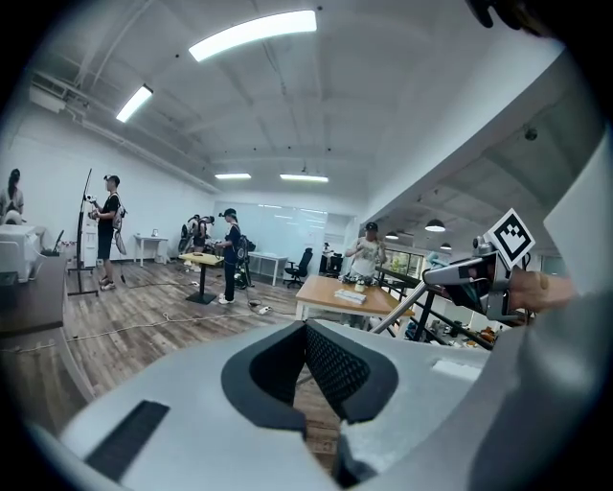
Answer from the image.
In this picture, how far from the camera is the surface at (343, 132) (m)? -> 2.636 meters
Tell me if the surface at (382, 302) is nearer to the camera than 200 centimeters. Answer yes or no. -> yes
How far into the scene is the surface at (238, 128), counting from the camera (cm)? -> 278.9 centimeters
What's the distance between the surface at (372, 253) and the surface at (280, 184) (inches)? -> 156.5 inches
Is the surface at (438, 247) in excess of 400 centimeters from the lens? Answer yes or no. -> yes
